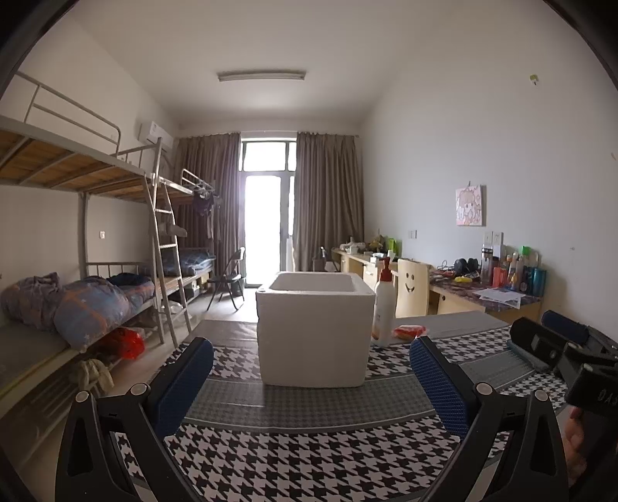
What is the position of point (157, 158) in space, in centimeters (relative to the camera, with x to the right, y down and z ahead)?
(-132.2, -95.6, 158.0)

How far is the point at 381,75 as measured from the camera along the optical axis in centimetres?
224.8

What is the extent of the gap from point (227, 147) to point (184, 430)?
4208 mm

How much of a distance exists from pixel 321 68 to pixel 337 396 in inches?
131.18

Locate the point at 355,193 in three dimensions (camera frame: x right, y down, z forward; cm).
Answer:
(77.6, -129.9, 388.4)

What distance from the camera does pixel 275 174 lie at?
12.699 ft

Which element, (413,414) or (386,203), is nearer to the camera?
(413,414)

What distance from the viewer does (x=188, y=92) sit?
2.405m

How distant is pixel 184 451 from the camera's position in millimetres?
188

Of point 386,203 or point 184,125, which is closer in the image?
point 386,203

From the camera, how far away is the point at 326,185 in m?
3.825

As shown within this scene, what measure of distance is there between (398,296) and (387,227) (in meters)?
1.692

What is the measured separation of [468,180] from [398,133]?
1425 millimetres

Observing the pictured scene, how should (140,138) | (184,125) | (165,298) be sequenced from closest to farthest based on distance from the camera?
(165,298) < (140,138) < (184,125)

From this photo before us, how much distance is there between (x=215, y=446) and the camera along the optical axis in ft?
0.688

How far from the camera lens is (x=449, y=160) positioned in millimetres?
1619

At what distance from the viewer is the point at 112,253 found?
2109 mm

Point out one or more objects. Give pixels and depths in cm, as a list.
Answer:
- white box (313, 332): 33.4 cm
- red packet (410, 331): 52.0 cm
- pump bottle (384, 309): 48.5 cm
- houndstooth cloth (309, 456): 21.2 cm
